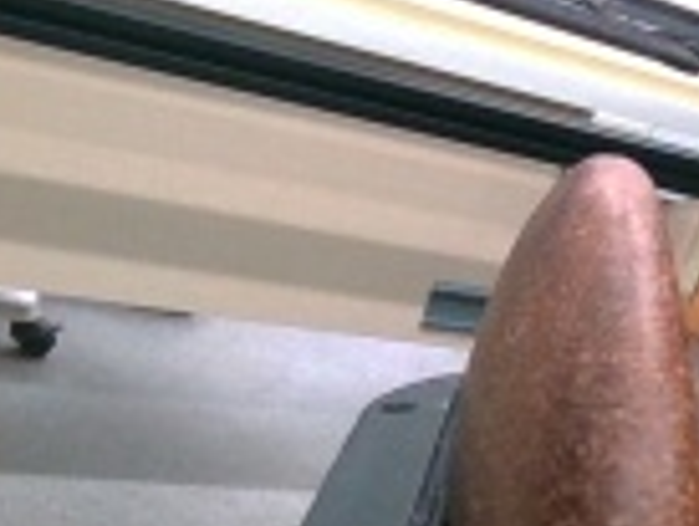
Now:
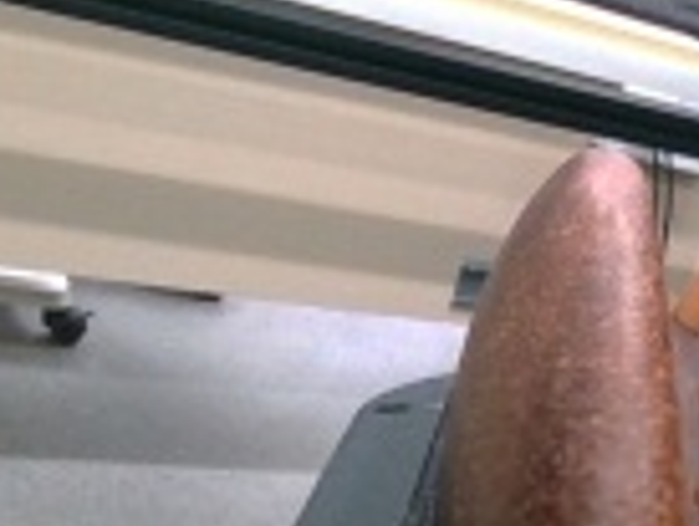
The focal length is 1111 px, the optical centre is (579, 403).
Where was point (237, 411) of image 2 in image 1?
[205, 426]
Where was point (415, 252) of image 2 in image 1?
[388, 274]
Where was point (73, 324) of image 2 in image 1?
[42, 338]
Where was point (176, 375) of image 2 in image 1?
[144, 389]
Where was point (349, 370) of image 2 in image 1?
[321, 386]
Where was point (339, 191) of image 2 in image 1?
[309, 212]
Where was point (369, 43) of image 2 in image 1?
[338, 72]
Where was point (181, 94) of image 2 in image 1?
[151, 114]
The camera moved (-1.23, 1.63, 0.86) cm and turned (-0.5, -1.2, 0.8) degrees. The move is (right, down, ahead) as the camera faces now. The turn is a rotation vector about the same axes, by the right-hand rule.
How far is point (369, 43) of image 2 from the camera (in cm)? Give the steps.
Same point in image 1: (338, 72)
Lens distortion: small
Without the rotation = (338, 72) rotated by (0.5, 1.2, -0.8) degrees = (357, 66)
Parallax in y = 66 - 43 = 23 px
Pixels from centre = 66 - 403 = -337 px
Depth = (focal length * move down - pixels from centre * move ahead) / parallax = (1111 * 1.63 - (-337) * 0.86) / 23 = (1810.93 - (-289.82)) / 23 = 2100.75 / 23 = 91.3 cm
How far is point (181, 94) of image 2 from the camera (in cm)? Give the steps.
Same point in image 1: (151, 114)
Lens distortion: small
Without the rotation = (151, 114) rotated by (0.5, 1.2, -0.8) degrees = (173, 112)
Parallax in y = 112 - 94 = 18 px
Pixels from centre = 112 - 403 = -291 px
Depth = (focal length * move down - pixels from centre * move ahead) / parallax = (1111 * 1.63 - (-291) * 0.86) / 18 = (1810.93 - (-250.26)) / 18 = 2061.19 / 18 = 114.5 cm
